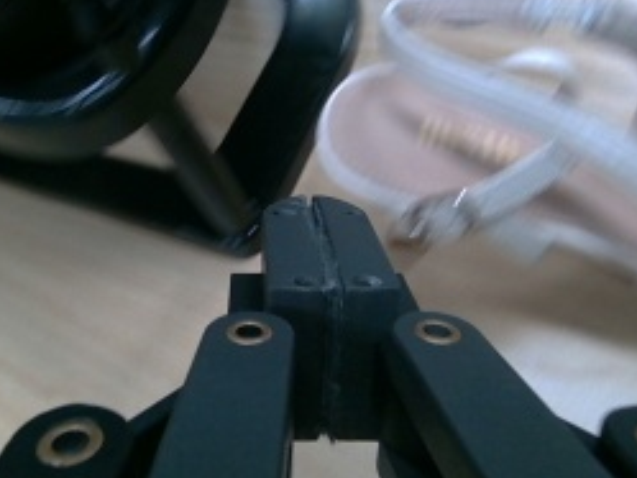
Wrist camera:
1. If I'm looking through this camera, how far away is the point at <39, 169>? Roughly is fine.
The depth is 27 cm.
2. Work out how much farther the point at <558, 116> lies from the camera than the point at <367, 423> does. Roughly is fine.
7 cm behind.
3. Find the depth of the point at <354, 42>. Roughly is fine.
27 cm.
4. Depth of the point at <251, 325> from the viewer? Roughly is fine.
About 8 cm from the camera.
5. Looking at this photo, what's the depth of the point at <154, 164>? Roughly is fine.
The camera is 27 cm from the point at <154, 164>.
